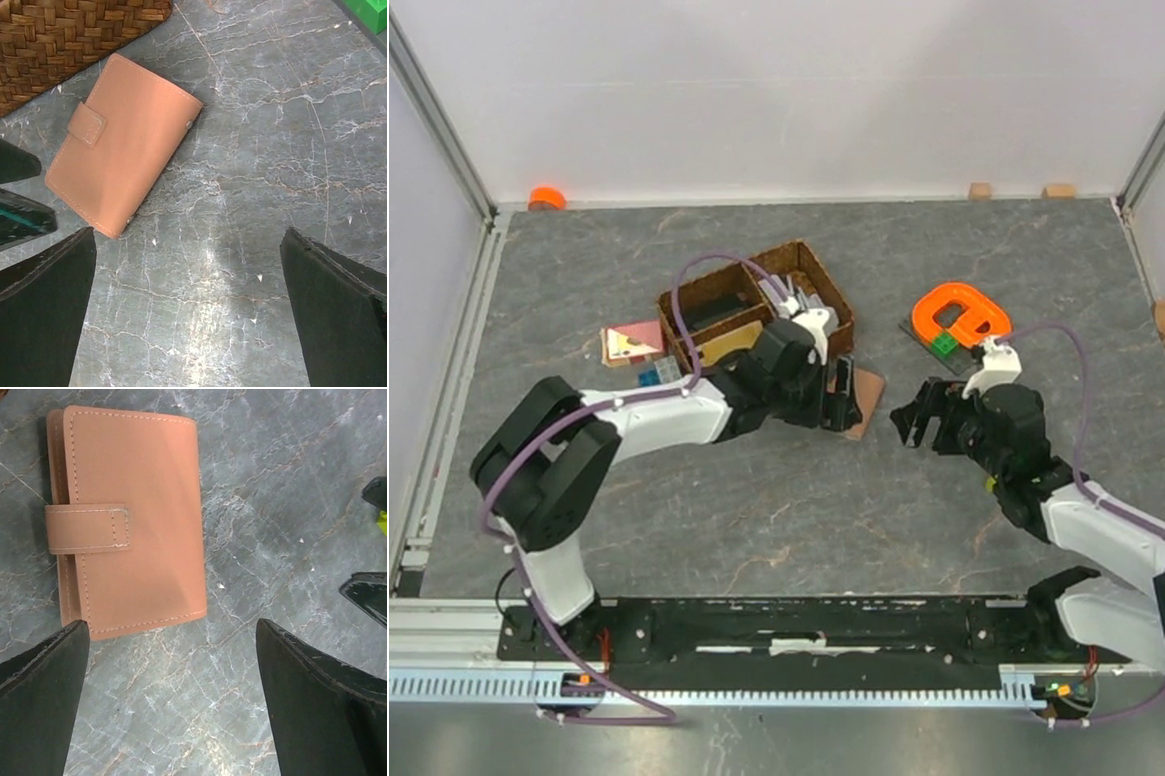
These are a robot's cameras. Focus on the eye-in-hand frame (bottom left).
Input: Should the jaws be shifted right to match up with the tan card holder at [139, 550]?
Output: No.
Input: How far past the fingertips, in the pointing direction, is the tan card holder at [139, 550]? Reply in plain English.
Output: In the pointing direction, the distance still to close between the jaws and the tan card holder at [139, 550] is 4 centimeters.
